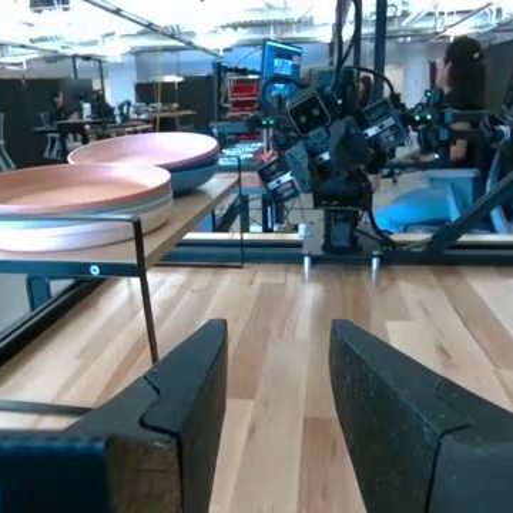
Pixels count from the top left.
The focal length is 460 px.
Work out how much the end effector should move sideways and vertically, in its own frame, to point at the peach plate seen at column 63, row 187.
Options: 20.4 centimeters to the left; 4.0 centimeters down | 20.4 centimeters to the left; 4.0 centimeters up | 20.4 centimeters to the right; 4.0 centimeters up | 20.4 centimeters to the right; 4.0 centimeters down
20.4 centimeters to the left; 4.0 centimeters down
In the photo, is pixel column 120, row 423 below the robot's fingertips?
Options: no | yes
yes
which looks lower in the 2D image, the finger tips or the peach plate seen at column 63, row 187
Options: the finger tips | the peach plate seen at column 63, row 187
the finger tips
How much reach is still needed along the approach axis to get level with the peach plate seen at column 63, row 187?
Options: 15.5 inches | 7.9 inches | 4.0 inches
15.5 inches
